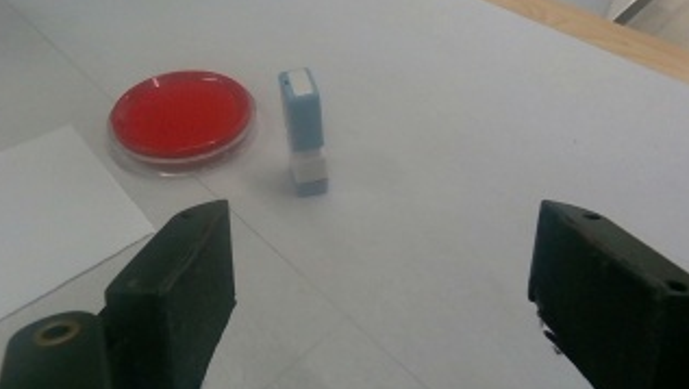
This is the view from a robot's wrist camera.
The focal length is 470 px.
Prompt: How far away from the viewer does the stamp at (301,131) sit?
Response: 208 millimetres.

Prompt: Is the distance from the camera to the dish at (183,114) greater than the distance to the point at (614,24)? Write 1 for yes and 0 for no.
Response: 0

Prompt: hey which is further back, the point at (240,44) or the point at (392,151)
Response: The point at (240,44).

